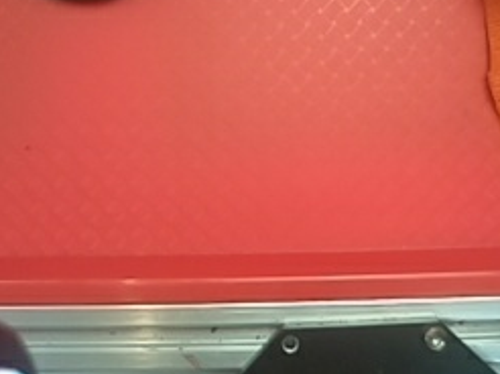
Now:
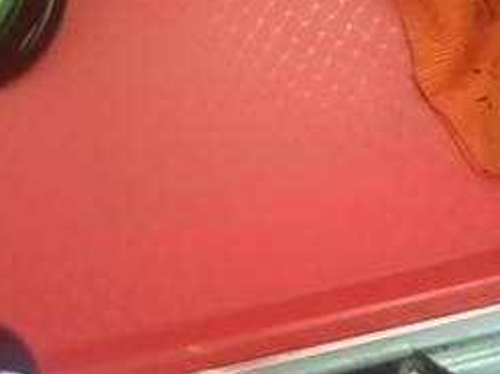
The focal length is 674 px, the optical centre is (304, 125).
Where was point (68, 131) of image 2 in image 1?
[157, 59]
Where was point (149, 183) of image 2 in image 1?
[225, 124]
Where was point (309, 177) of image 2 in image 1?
[372, 149]
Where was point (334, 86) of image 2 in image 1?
[411, 72]
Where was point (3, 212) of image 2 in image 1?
[81, 121]
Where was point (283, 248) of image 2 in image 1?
[336, 208]
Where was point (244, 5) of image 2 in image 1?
out of view
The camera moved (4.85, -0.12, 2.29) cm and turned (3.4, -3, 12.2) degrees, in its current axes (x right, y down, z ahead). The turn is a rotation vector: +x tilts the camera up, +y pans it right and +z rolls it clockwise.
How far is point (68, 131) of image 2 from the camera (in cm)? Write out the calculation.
Match in image 1: (157, 59)
Lens distortion: small
Corrected for the turn = (157, 59) rotated by (-3.4, 3, -12.2) degrees = (187, 128)
Disparity in x = 187 - 68 = 119 px
Pixels from centre = 187 - 304 = -117 px
Depth = (focal length * move right - pixels from centre * move ahead) / disparity = (674 * 4.85 - (-117) * 2.29) / 119 = (3268.9 - (-267.93)) / 119 = 3536.83 / 119 = 29.7 cm
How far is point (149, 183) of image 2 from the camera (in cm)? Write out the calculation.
Match in image 1: (225, 124)
Lens distortion: small
Corrected for the turn = (225, 124) rotated by (-3.4, 3, -12.2) degrees = (266, 177)
Disparity in x = 266 - 149 = 117 px
Pixels from centre = 266 - 304 = -38 px
Depth = (focal length * move right - pixels from centre * move ahead) / disparity = (674 * 4.85 - (-38) * 2.29) / 117 = (3268.9 - (-87.02)) / 117 = 3355.92 / 117 = 28.7 cm
